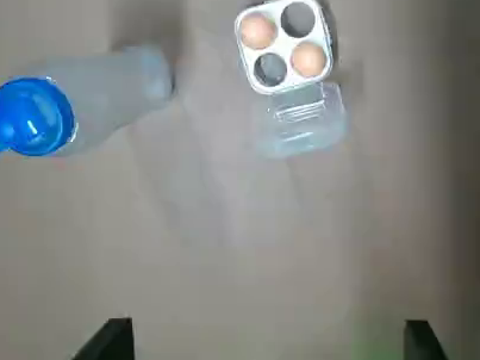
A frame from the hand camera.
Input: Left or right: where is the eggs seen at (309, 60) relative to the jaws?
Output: right
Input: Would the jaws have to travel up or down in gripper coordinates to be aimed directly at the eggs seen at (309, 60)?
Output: up
